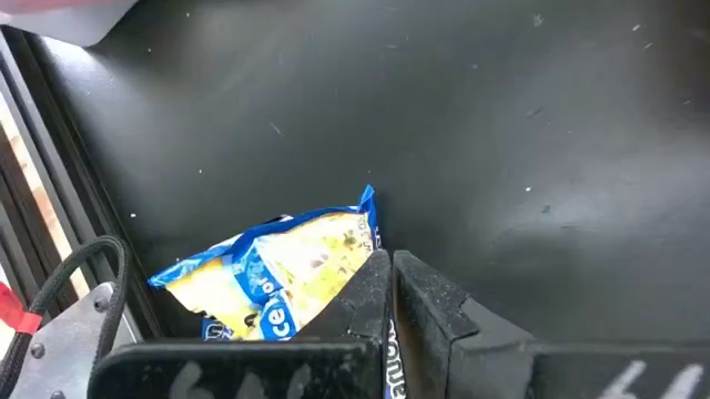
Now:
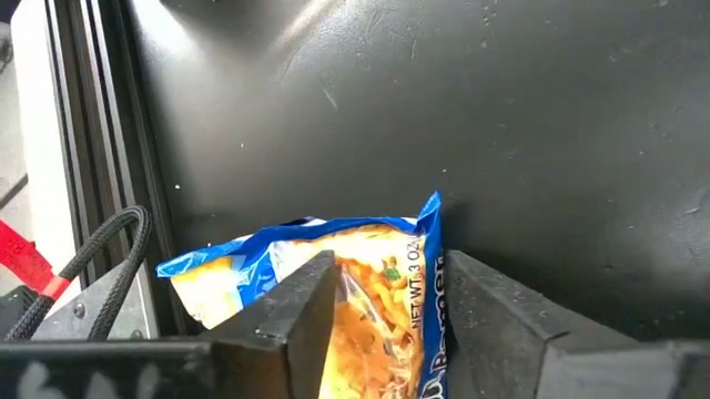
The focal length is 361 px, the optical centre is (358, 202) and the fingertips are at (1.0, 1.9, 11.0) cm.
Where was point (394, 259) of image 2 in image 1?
[351, 231]
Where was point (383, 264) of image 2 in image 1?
[344, 236]
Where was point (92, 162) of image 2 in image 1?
[22, 217]
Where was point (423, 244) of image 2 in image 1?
[367, 218]
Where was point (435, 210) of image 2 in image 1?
[370, 196]
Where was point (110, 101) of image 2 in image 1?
[47, 149]
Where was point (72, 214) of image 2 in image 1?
[5, 261]
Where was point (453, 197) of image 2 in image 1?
[377, 188]
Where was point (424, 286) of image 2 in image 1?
[372, 244]
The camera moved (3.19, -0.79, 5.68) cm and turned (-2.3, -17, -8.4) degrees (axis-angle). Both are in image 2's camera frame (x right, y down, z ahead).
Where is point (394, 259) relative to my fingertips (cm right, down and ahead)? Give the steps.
In image 1: (351, 231)
Lens distortion: small
With the camera's turn undone = (351, 231) rotated by (2.3, 17, 8.4) degrees = (457, 224)
Disparity in x = 457 − 394 = 63 px
Pixels from centre = 457 − 358 = 99 px
Depth = (focal length × move right − pixels from centre × move ahead) ÷ disparity = (361 × 3.19 − 99 × 5.68) ÷ 63 = (1151.59 − 562.32) ÷ 63 = 589.27 ÷ 63 = 9.4 cm
Right of the camera = (x − centre x) × depth ÷ focal length = (394 − 358) × 9.4 ÷ 361 = 0.9 cm
Down from the camera = (y − centre y) × depth ÷ focal length = (259 − 202) × 9.4 ÷ 361 = 1.5 cm
From the fingertips = (right, down, depth) − fingertips = (0.9, 1.5, 9.4) − (1.0, 1.9, 11.0) = (-0.1, -0.4, -1.6) cm
If I closed now, would that point be between the fingertips? yes
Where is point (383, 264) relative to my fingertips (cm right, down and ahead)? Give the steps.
In image 1: (344, 236)
Lens distortion: small
With the camera's turn undone = (344, 236) rotated by (2.3, 17, 8.4) degrees = (449, 228)
Disparity in x = 449 − 383 = 66 px
Pixels from centre = 449 − 358 = 91 px
Depth = (focal length × move right − pixels from centre × move ahead) ÷ disparity = (361 × 3.19 − 91 × 5.68) ÷ 66 = (1151.59 − 516.88) ÷ 66 = 634.71 ÷ 66 = 9.6 cm
Right of the camera = (x − centre x) × depth ÷ focal length = (383 − 358) × 9.6 ÷ 361 = 0.7 cm
Down from the camera = (y − centre y) × depth ÷ focal length = (264 − 202) × 9.6 ÷ 361 = 1.6 cm
From the fingertips = (right, down, depth) − fingertips = (0.7, 1.6, 9.6) − (1.0, 1.9, 11.0) = (-0.3, -0.3, -1.4) cm
If I closed now, would that point be between the fingertips? yes
